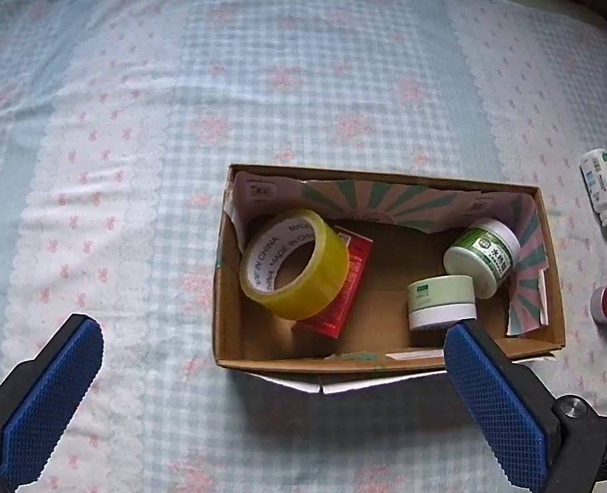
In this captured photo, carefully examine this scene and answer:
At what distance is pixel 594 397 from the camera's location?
38.6cm

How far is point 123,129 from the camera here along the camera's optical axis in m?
0.451

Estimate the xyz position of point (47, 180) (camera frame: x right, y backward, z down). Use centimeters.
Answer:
(-31.1, -42.0, -7.5)

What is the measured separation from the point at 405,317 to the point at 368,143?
0.677ft

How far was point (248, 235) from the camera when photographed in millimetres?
407

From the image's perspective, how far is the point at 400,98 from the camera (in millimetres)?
492

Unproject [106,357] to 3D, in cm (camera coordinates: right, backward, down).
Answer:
(-19.7, -36.8, 11.7)

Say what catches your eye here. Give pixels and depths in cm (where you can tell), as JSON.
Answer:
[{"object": "red carton", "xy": [345, 289], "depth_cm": 37.2}, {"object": "pale green jar", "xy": [442, 304], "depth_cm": 35.6}, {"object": "green-labelled jar", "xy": [481, 254], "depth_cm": 36.6}, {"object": "yellow tape roll", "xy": [293, 273]}, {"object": "white bottle", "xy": [599, 184], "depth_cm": 44.7}, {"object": "cardboard box", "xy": [381, 362], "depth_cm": 31.6}]

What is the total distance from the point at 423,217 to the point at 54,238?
0.407 metres

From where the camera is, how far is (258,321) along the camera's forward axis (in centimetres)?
39.2

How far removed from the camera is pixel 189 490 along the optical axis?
1.090ft

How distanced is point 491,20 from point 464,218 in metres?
0.412

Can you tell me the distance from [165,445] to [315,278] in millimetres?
223

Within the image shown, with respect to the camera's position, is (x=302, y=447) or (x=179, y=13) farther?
(x=179, y=13)

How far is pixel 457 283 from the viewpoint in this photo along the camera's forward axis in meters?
0.360

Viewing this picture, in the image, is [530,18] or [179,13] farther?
[530,18]

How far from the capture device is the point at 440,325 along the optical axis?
0.376 meters

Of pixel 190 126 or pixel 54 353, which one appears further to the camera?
pixel 190 126
